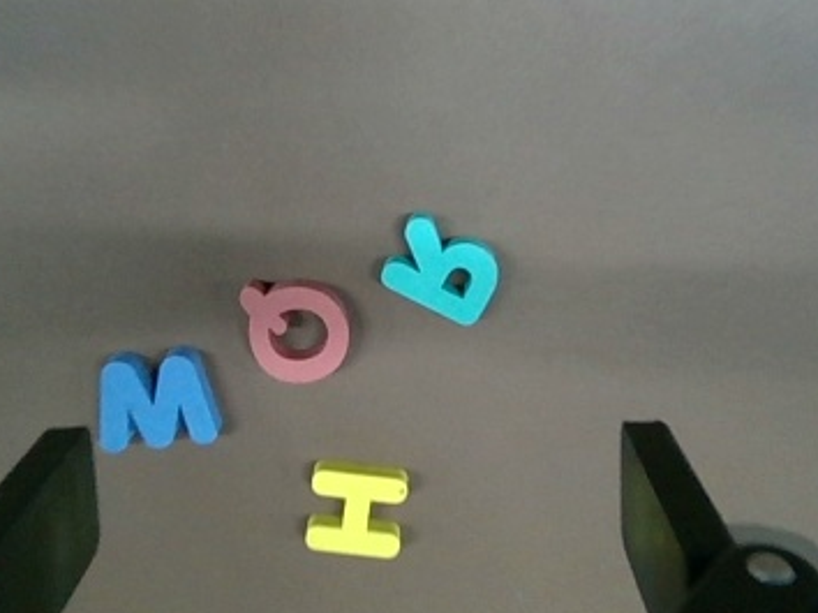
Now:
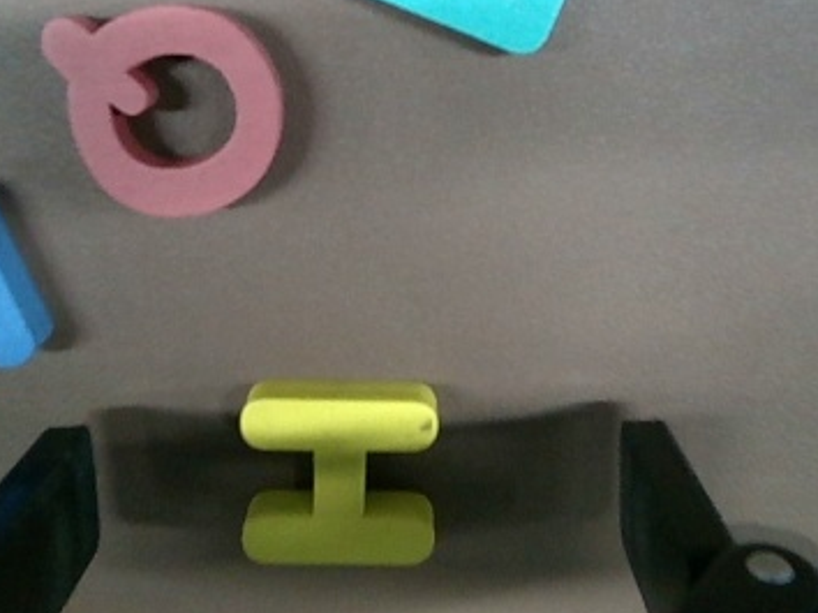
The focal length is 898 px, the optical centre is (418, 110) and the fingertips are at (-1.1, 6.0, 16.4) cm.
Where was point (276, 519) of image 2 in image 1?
[323, 529]
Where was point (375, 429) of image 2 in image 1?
[376, 490]
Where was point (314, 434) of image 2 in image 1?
[346, 489]
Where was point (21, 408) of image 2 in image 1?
[207, 461]
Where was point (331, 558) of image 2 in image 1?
[348, 551]
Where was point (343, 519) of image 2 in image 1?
[356, 531]
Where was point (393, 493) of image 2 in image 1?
[382, 521]
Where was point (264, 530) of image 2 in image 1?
[316, 534]
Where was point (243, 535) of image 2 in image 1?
[307, 535]
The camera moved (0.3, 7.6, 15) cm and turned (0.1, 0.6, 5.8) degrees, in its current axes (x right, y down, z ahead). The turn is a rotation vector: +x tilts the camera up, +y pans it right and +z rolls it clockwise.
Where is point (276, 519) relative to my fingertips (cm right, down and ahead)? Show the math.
Match in image 1: (323, 529)
Lens distortion: small
Without the rotation = (323, 529) rotated by (-0.1, -0.6, -5.8) degrees = (356, 539)
Parallax in x = 356 - 276 = 80 px
Pixels from centre = 356 - 418 = -62 px
Depth = (focal length * move right - pixels from centre * move ahead) / parallax = (898 * 0.3 - (-62) * 15) / 80 = (269.4 - (-930)) / 80 = 1199.4 / 80 = 15.0 cm
Right of the camera = (x - centre x) * depth / focal length = (276 - 418) * 15.0 / 898 = -2.4 cm
Down from the camera = (y - centre y) * depth / focal length = (519 - 110) * 15.0 / 898 = 6.8 cm
From the fingertips = (right, down, depth) - fingertips = (-2.4, 6.8, 15.0) - (-1.1, 6.0, 16.4) = (-1.3, 0.8, -1.4) cm
Between the fingers? yes
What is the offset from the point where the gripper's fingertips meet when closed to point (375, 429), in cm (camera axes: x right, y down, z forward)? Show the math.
Match in image 1: (376, 490)
Lens distortion: too large to triangulate
Depth ~ 14.4 cm
Right of the camera = (x - centre x) * depth / focal length = (375 - 418) * 14.4 / 898 = -0.7 cm
Down from the camera = (y - centre y) * depth / focal length = (429 - 110) * 14.4 / 898 = 5.1 cm
From the fingertips = (right, down, depth) - fingertips = (-0.7, 5.1, 14.4) - (-1.1, 6.0, 16.4) = (0.4, -0.9, -2.0) cm
Between the fingers? maybe
